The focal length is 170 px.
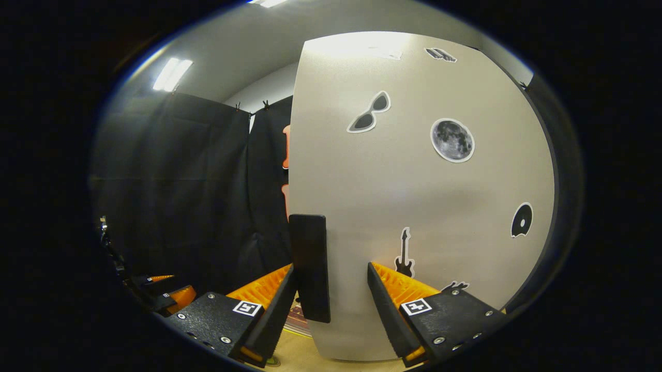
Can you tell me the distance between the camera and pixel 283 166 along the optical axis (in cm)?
80.6

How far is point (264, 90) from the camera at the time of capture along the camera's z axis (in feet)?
4.616

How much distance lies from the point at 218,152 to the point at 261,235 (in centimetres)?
62.1

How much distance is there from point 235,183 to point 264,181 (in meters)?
0.206

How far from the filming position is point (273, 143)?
0.815 metres

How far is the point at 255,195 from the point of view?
866mm

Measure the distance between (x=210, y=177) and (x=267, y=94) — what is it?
1.258 metres

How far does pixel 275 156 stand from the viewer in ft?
2.671

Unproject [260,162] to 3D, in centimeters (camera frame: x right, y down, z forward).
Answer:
(-39.4, -17.3, 84.4)

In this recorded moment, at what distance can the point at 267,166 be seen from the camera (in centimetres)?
83.2

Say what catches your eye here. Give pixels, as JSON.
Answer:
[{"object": "door", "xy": [423, 206]}]

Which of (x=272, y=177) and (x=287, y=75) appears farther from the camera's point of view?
(x=287, y=75)

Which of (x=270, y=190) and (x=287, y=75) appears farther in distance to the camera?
(x=287, y=75)

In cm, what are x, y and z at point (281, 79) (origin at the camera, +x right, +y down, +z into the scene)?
(-54.7, -136.2, 134.9)

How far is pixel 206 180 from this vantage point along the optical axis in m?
0.716

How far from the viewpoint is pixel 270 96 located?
4.534ft

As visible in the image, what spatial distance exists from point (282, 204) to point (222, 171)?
1.402 ft
